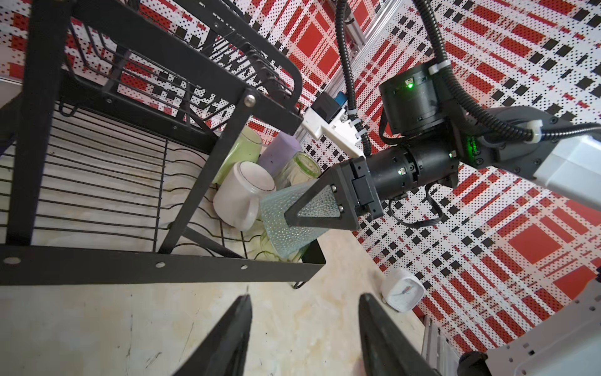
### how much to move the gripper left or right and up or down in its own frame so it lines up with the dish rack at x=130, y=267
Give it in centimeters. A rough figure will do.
You'd move 17 centimeters to the left and 8 centimeters down.

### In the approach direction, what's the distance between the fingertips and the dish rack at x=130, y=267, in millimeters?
91 millimeters ahead.

